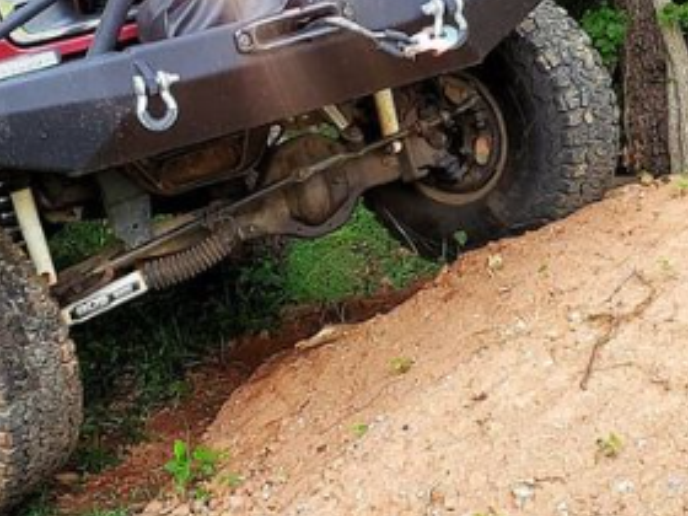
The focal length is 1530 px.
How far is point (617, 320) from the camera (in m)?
4.020
